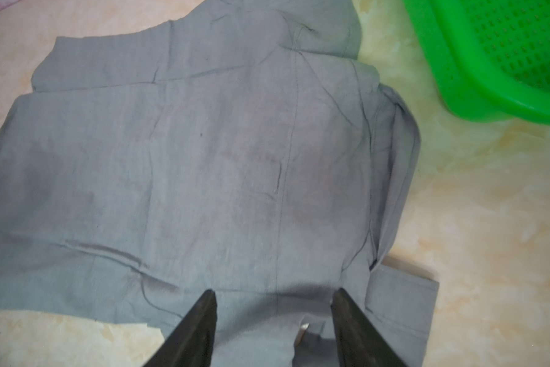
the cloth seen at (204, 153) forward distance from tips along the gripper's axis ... 8.1 inches
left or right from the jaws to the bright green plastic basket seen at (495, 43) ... right
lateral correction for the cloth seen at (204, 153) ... left 3.4 inches
